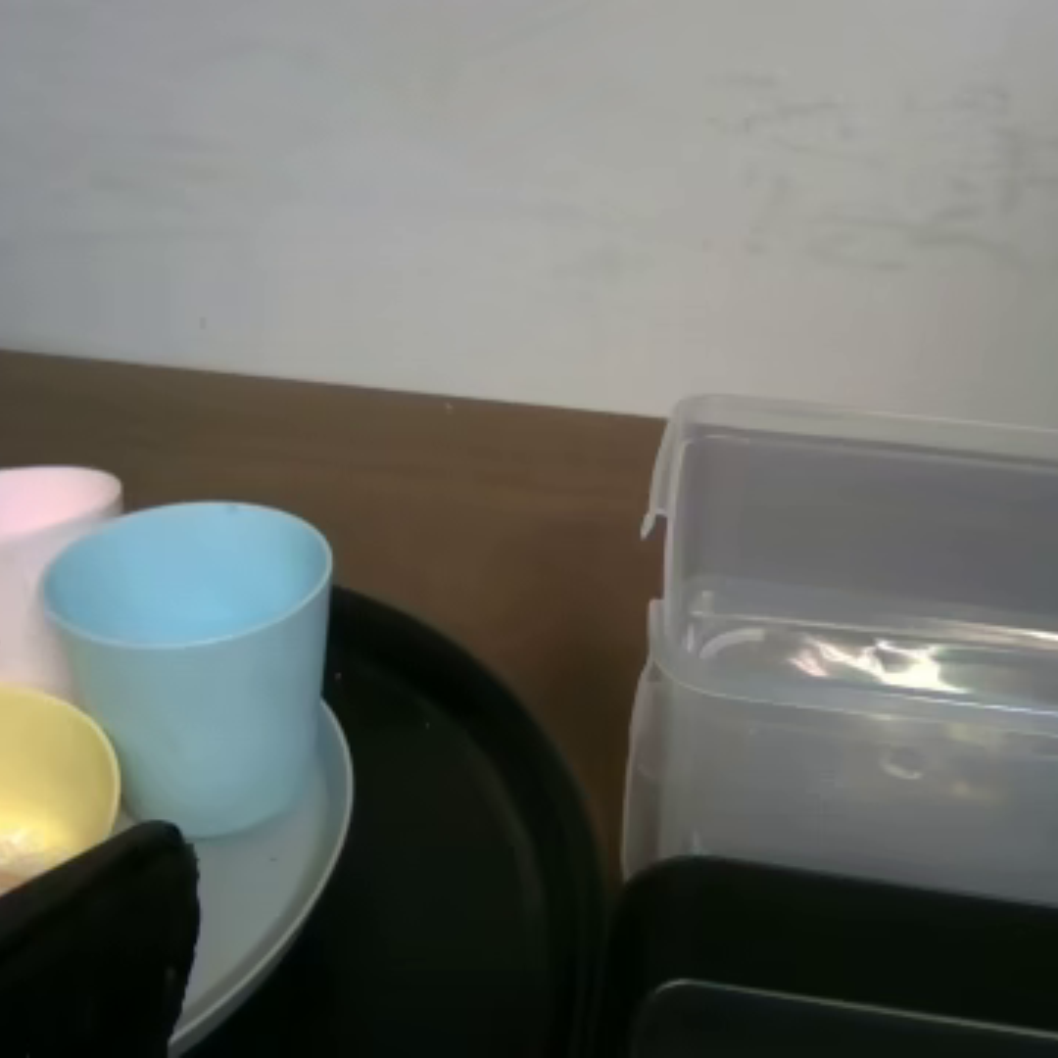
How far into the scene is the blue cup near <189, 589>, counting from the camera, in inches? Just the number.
11.7
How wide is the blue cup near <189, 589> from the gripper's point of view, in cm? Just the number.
7.0
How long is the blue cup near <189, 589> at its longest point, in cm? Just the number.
9.8
